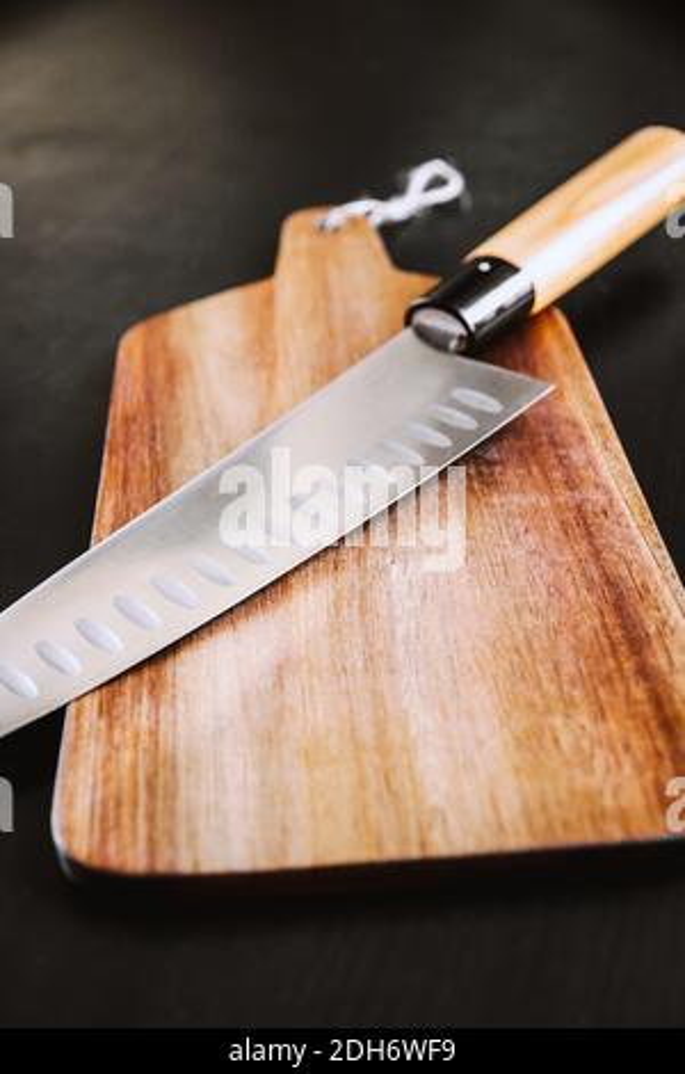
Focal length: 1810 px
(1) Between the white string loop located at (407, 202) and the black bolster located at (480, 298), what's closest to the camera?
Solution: the black bolster
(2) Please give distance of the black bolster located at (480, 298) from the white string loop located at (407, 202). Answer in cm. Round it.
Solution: Roughly 11 centimeters in a straight line.
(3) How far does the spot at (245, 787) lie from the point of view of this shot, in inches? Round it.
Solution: Roughly 18 inches.
